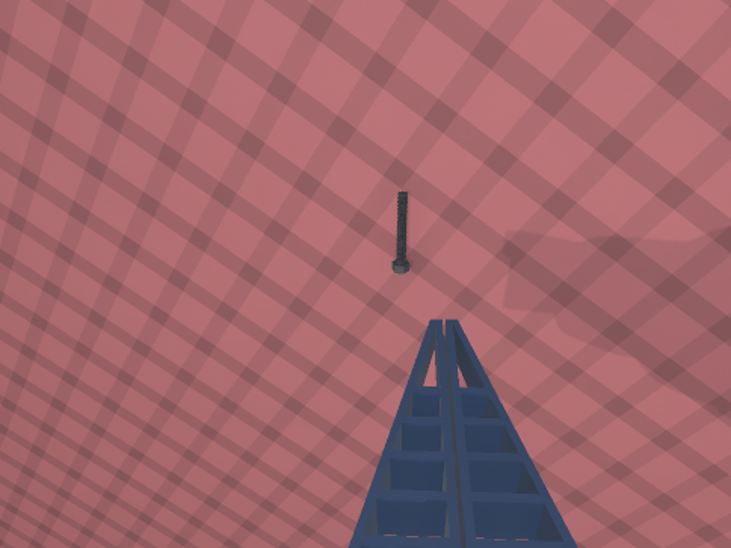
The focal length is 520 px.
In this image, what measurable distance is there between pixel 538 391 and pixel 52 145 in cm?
23.3

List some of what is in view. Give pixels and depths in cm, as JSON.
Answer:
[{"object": "bolt", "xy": [402, 218], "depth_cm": 19.7}]

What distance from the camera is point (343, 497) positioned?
291mm

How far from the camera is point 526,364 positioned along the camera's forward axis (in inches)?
8.68

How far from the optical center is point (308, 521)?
1.011 ft

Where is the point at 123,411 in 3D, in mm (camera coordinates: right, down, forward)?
(-134, 76, 301)

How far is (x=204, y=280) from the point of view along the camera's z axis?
24.2cm

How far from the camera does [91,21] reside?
19.5cm

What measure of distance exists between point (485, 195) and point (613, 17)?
0.225 feet

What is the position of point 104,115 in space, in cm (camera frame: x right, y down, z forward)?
(-10.5, -6.4, 21.3)

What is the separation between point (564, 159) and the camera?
0.579 feet

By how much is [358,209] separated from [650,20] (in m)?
0.115

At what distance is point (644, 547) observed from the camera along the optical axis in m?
0.254

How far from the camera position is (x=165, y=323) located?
0.261 meters

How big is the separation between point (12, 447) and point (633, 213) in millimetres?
380
